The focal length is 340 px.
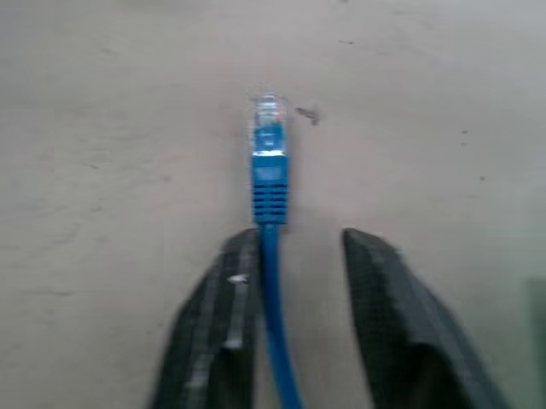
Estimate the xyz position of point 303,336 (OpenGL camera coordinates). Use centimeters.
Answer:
(1.0, -3.6, -9.2)

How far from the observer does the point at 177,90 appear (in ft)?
0.37

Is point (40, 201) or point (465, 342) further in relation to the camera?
point (40, 201)

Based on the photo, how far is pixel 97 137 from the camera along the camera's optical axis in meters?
0.11

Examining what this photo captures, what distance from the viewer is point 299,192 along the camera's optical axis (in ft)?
0.36

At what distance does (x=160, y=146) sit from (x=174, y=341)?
66 millimetres

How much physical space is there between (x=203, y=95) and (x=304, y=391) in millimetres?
95

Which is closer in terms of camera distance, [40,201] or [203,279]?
[203,279]

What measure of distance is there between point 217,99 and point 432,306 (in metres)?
0.09

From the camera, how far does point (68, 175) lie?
101 mm

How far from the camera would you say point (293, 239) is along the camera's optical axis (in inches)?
4.10

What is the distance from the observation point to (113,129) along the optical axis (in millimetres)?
107

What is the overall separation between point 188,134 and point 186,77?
0.02 metres

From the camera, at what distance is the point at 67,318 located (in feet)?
0.29

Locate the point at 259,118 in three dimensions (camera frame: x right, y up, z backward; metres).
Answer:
(-0.003, 0.028, -0.109)

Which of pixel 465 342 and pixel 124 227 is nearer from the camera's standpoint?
pixel 465 342

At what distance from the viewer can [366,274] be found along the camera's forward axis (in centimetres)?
8.1

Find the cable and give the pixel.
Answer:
[270, 171]
